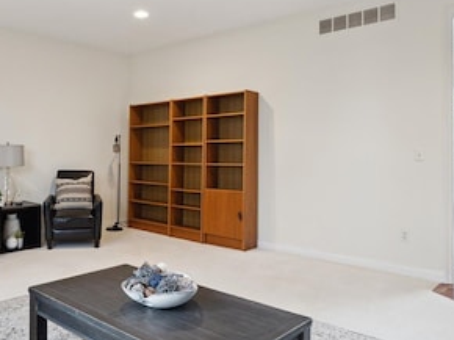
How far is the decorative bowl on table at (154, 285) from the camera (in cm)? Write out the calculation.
Edge pixels: (133, 270), (192, 297)
Actual size ≈ 30.2 cm
Apparent size = √((192 - 133)² + (297 - 270)²) = 65 px
Focal length ≈ 430 px
Depth = focal length · actual size / apparent size = 430 · 30.2 / 65 = 199.8 cm
